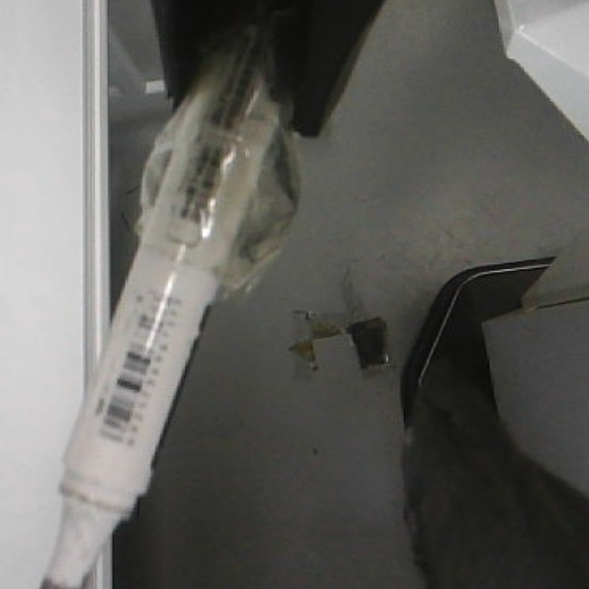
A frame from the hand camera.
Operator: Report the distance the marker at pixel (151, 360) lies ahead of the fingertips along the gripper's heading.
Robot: 1.9 centimetres.
